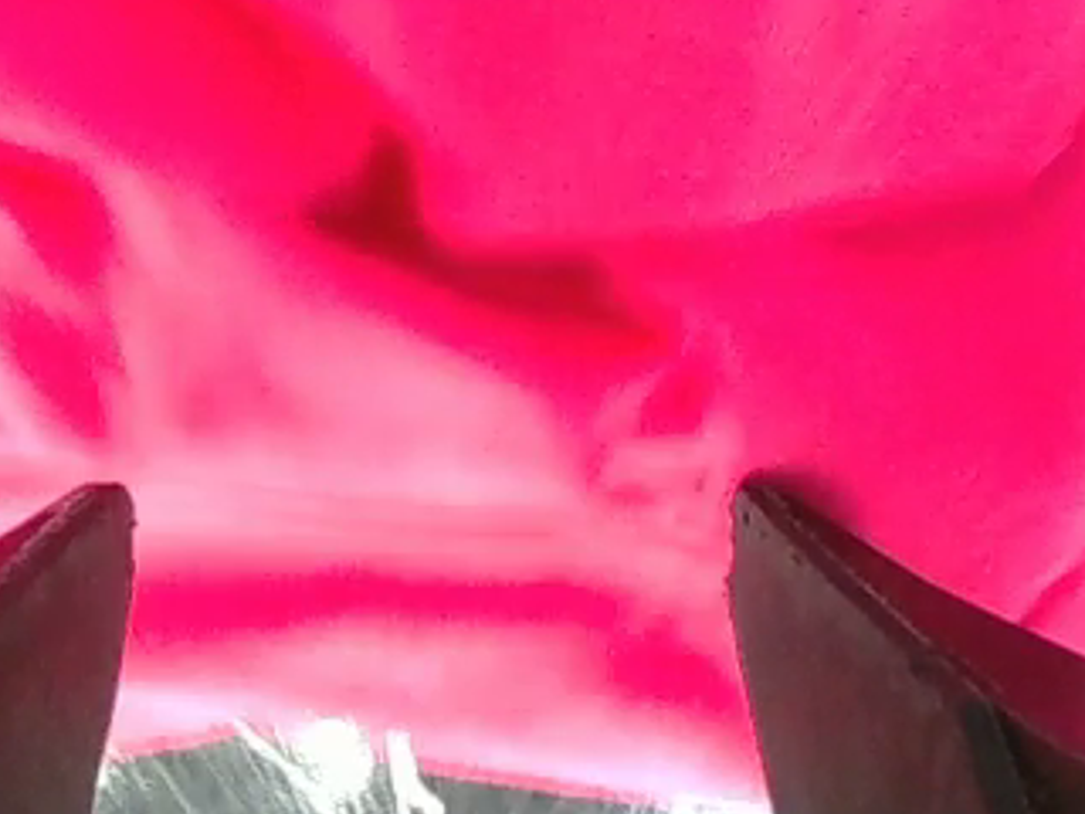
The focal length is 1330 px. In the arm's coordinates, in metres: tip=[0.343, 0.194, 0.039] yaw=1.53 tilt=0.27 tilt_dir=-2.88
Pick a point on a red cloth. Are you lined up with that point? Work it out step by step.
Red cloth: at (411, 42)
Going straight down, the gripper lands at: (430, 451)
Gap right in the picture ~ -0.001 m
Gap up in the picture ~ 0.051 m
Picture right, in the arm's axes = (cos(yaw), sin(yaw)) = (cos(1.53), sin(1.53)) = (0.041, 0.999)
Picture up, in the arm's axes = (-sin(yaw), cos(yaw)) = (-0.999, 0.041)
Move = gap right * picture right + gap up * picture up = -0.001 * (0.041, 0.999) + 0.051 * (-0.999, 0.041) = (-0.051, 0.001) m
Target = tip + move = (0.343, 0.194) + (-0.051, 0.001) = (0.292, 0.195) m
Length of the move = sqrt((-0.051)**2 + 0.001**2) = 0.051 m
Lined up (within 0.02 m)? 0.051 >= 0.02, so no
